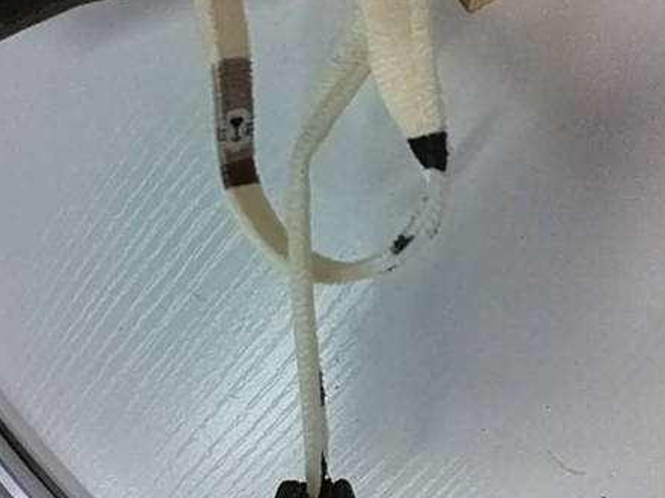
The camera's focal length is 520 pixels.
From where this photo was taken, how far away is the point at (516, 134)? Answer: 5.3 in
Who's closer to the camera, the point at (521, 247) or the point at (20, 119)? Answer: the point at (521, 247)
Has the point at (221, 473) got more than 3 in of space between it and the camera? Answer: yes
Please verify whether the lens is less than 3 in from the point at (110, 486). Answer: no
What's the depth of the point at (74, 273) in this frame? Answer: 6.4 in
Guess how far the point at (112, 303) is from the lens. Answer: 6.3 in
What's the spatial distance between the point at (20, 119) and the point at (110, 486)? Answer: 5.5 in
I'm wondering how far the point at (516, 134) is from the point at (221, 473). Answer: 5.5 in
